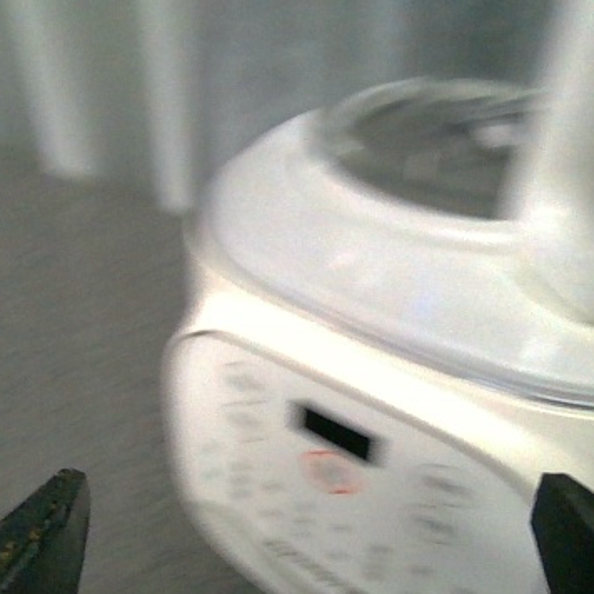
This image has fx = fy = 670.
hand lined up w/ the white blender to within 1 in?
Nope.
